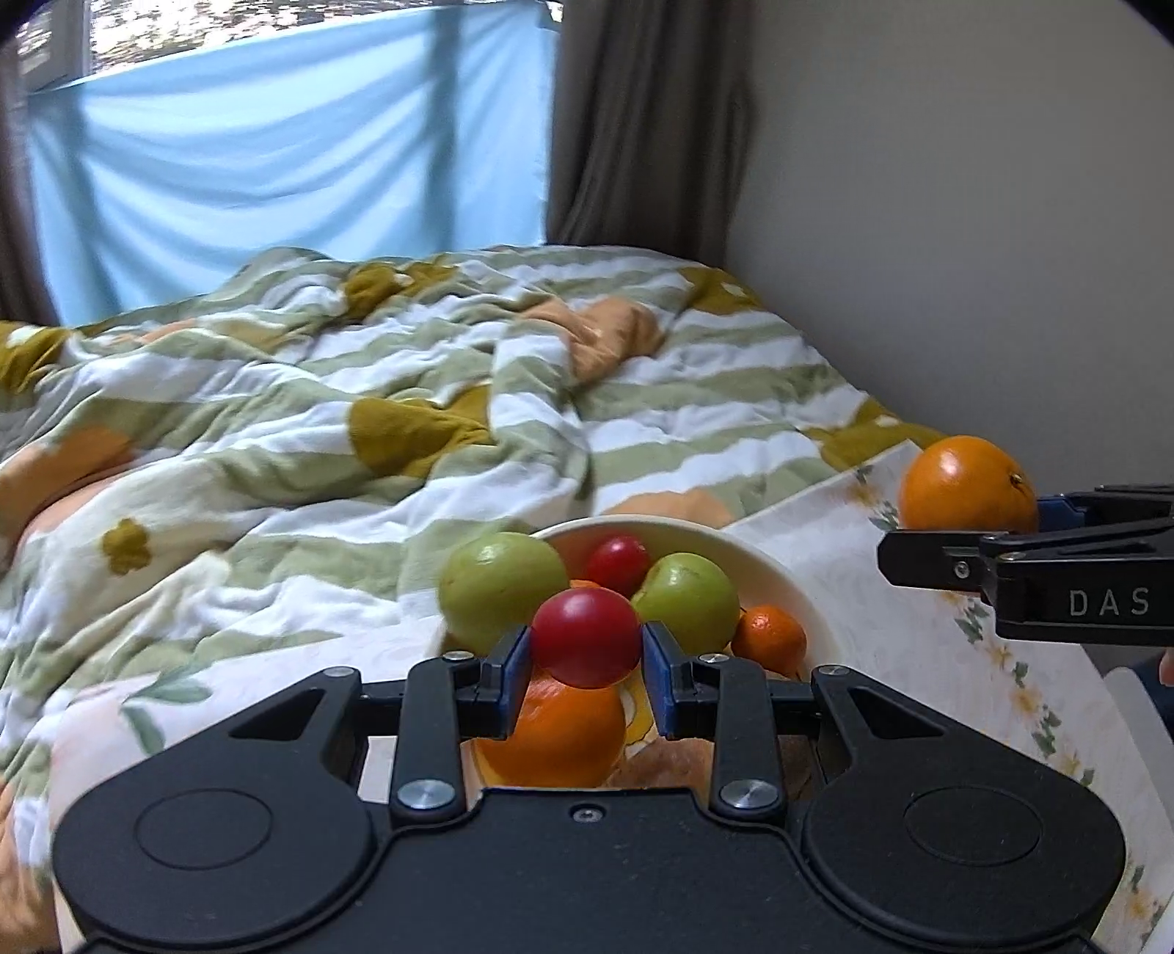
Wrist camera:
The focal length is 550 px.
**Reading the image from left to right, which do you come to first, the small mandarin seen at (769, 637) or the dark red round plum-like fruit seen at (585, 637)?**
The dark red round plum-like fruit

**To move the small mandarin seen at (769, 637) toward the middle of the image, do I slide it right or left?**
Left

